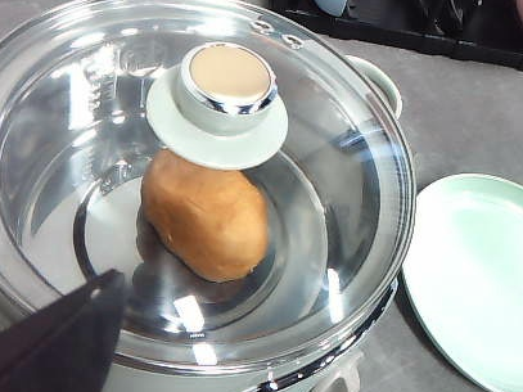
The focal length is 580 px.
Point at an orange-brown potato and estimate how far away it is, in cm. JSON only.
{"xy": [208, 212], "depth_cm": 33.5}
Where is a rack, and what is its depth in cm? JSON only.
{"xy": [414, 9], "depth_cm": 70.3}
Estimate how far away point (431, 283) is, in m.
0.480
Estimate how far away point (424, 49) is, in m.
0.673
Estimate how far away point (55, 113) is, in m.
0.342
